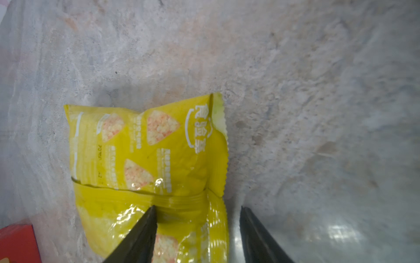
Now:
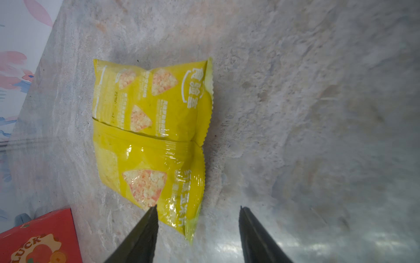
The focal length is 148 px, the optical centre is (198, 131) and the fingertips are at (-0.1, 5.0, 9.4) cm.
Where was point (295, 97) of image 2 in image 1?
[291, 147]
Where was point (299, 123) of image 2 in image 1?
[294, 174]
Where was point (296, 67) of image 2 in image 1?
[295, 115]
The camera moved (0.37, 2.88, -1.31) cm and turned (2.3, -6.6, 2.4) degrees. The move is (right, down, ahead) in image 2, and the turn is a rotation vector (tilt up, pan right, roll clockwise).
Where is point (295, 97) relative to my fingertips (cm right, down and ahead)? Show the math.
Match in image 1: (291, 147)
Lens distortion: small
Without the rotation = (291, 147) rotated by (-2.3, 6.6, -2.4) degrees = (318, 150)
Disparity in y = 150 - 97 = 53 px
Pixels from centre = 150 - 131 = 19 px
Depth = (focal length · move down - pixels from centre · move ahead) / disparity = (148 · 2.88 - 19 · (-1.31)) / 53 = (426.24 - (-24.89)) / 53 = 451.13 / 53 = 8.5 cm
Right of the camera = (x - centre x) · depth / focal length = (295 - 198) · 8.5 / 148 = 5.6 cm
Down from the camera = (y - centre y) · depth / focal length = (97 - 131) · 8.5 / 148 = -2.0 cm
Offset = (right, down, depth) - fingertips = (5.6, -2.0, 8.5) - (-0.1, 5.0, 9.4) = (5.7, -7.0, -0.9) cm
Between the fingers? no
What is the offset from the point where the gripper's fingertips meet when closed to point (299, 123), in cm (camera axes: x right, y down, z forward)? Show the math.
Match in image 1: (294, 174)
Lens distortion: small
Without the rotation = (294, 174) rotated by (-2.3, 6.6, -2.4) degrees = (324, 180)
Disparity in y = 180 - 123 = 57 px
Pixels from centre = 180 - 131 = 49 px
Depth = (focal length · move down - pixels from centre · move ahead) / disparity = (148 · 2.88 - 49 · (-1.31)) / 57 = (426.24 - (-64.19)) / 57 = 490.43 / 57 = 8.6 cm
Right of the camera = (x - centre x) · depth / focal length = (299 - 198) · 8.6 / 148 = 5.9 cm
Down from the camera = (y - centre y) · depth / focal length = (123 - 131) · 8.6 / 148 = -0.5 cm
Offset = (right, down, depth) - fingertips = (5.9, -0.5, 8.6) - (-0.1, 5.0, 9.4) = (6.0, -5.5, -0.8) cm
Between the fingers? no
